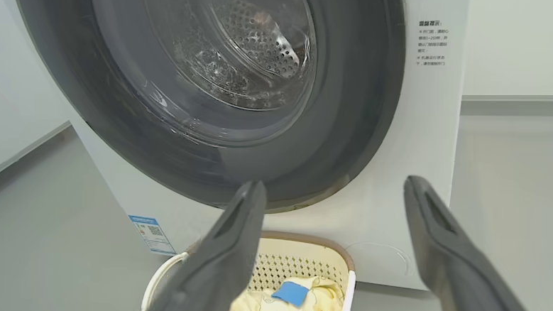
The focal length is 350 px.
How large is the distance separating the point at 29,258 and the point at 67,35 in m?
0.639

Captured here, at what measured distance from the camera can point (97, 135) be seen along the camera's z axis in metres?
0.601

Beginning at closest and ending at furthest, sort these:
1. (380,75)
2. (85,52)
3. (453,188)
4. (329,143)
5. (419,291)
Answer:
(380,75)
(329,143)
(85,52)
(419,291)
(453,188)

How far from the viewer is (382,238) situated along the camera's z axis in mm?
513

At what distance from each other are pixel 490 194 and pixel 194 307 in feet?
2.666

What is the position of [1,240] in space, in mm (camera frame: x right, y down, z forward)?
(-672, 209, 974)

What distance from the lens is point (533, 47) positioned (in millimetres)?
809

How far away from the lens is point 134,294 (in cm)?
72.7

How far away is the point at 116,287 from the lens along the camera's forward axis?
2.478 ft

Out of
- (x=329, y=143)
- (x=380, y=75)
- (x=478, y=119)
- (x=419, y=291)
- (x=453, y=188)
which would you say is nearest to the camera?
(x=380, y=75)

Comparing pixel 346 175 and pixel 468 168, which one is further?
pixel 468 168

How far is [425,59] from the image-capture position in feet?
1.098

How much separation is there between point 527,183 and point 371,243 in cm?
47.2

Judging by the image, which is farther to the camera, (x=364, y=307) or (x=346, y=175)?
(x=364, y=307)

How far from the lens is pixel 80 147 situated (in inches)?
51.93

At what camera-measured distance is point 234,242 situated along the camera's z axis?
3.41 inches

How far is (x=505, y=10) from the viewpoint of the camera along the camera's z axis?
2.572ft

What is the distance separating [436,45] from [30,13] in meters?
0.475

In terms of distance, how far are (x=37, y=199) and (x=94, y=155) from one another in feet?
1.970

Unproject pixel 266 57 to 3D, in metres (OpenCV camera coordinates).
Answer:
(-0.012, -0.127, 0.463)

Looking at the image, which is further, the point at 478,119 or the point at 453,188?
the point at 478,119

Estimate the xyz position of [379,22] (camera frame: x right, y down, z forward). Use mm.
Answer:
(89, -116, 293)

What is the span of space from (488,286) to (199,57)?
1.588 feet
